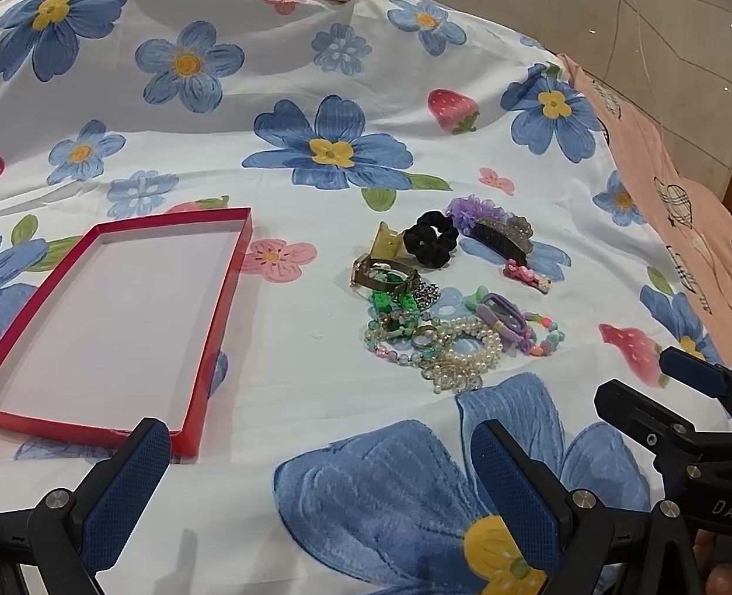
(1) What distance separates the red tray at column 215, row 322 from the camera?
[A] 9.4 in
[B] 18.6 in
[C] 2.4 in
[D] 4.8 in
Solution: [A]
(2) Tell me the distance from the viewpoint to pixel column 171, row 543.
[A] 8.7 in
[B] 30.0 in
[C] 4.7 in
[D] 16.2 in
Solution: [C]
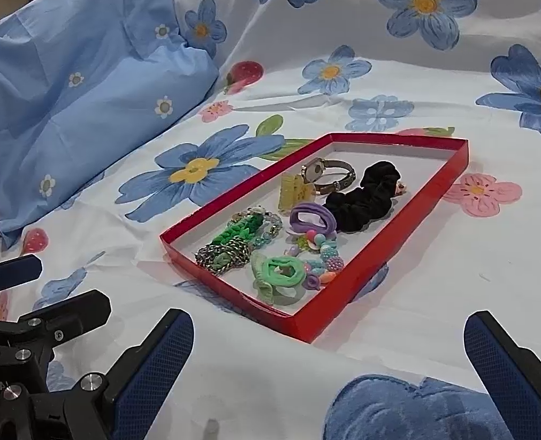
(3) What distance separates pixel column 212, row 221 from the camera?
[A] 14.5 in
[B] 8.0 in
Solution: [A]
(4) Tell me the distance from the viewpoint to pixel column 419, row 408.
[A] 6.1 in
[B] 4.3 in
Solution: [B]
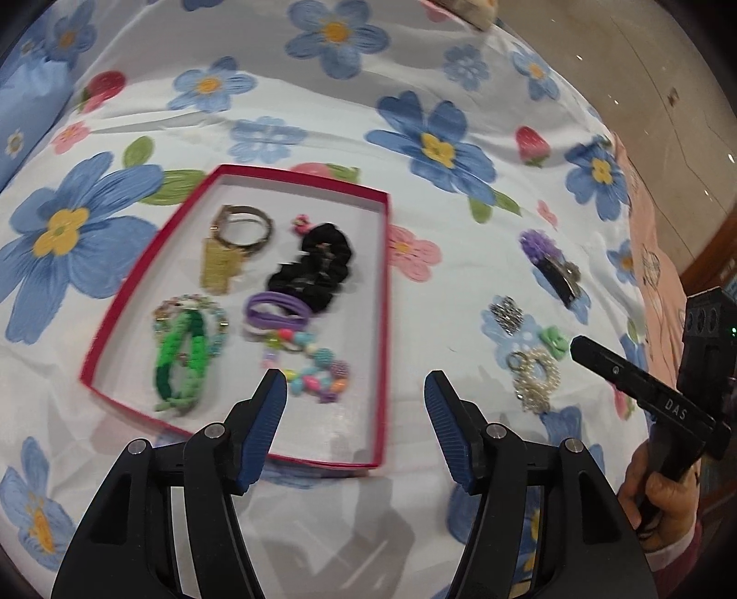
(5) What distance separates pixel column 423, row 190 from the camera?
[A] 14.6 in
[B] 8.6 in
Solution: [A]
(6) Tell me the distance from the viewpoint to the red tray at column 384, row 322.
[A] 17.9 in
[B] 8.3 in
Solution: [B]
